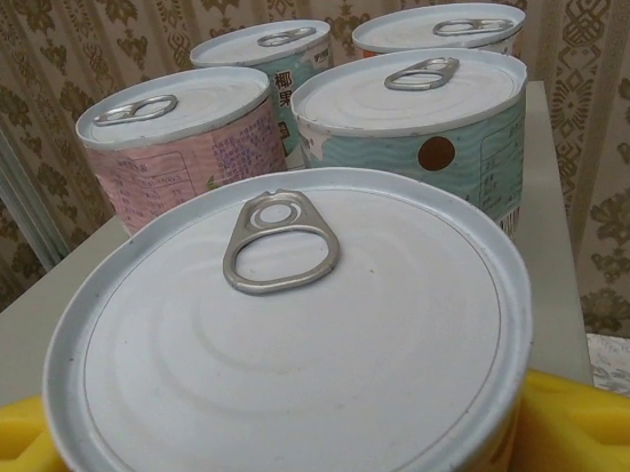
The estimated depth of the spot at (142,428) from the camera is 0.061 metres.
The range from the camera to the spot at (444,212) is 0.087 metres.
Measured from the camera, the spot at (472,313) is 0.068 metres away.
